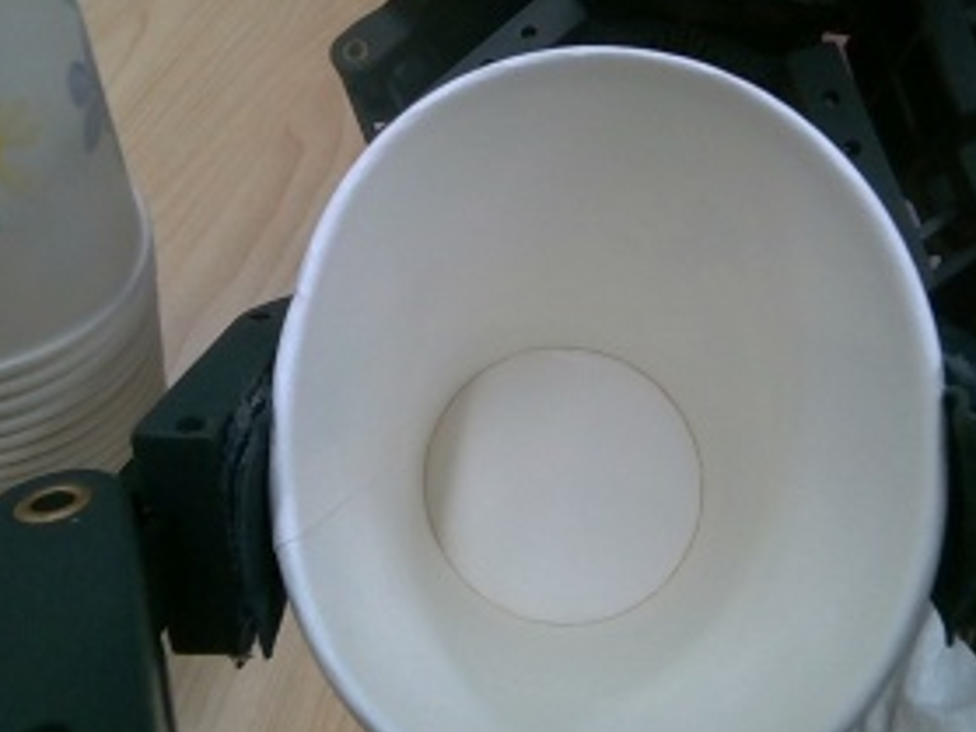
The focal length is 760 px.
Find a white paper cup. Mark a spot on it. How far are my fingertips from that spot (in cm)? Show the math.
Where the fingertips would meet: pixel (571, 346), depth ≈ 11.2 cm
White paper cup: pixel (610, 408), depth ≈ 13.3 cm
Ahead = object depth − fingertip depth = 13.3 − 11.2 = 2.1 cm
Right of the fingertips ≈ 0.9 cm
Down from the fingertips ≈ 1.1 cm
Distance = √(ahead² + right² + down²) = √(2.1² + 0.9² + 1.1²) = 2.5 cm
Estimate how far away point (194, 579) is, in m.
0.07
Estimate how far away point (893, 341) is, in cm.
8.0
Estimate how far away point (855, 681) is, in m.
0.07
